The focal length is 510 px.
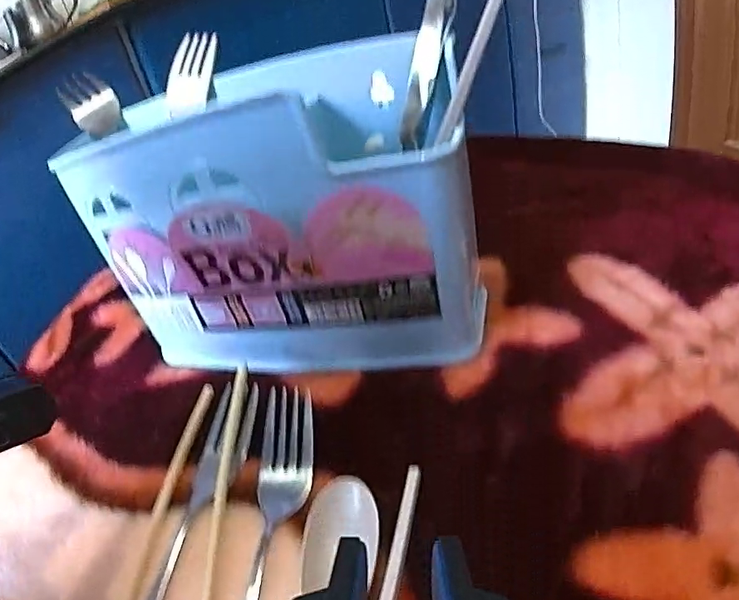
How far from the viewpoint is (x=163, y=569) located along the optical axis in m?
0.175

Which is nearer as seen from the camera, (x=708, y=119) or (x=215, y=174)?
(x=215, y=174)

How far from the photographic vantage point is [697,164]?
354 millimetres

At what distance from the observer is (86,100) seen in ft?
0.808

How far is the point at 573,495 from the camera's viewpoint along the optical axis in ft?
0.542

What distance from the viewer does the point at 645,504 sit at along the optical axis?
0.154 meters

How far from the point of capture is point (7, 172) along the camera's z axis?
54.9 cm

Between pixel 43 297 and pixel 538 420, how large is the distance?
2.329 ft

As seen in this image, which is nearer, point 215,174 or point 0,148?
point 215,174

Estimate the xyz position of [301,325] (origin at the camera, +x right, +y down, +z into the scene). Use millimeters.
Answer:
(-32, 12, 241)

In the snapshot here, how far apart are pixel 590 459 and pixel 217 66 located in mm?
757

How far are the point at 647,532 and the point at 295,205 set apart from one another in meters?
0.178

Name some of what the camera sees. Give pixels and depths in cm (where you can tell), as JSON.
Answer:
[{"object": "white plastic spoon", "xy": [340, 525]}, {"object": "white plastic chopstick", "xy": [385, 579], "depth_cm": 15.2}, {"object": "steel fork", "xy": [281, 462], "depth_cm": 20.1}, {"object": "pale blue plastic utensil box", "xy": [294, 255], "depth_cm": 21.3}, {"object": "red floral cloth", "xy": [684, 345], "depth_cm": 21.5}]

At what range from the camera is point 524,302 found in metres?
0.261

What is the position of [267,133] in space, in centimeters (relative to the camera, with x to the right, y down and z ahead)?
(-3.7, -6.2, 17.8)

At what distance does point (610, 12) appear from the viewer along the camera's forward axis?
120.7cm

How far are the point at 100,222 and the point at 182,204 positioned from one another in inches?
2.29

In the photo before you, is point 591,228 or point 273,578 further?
point 591,228
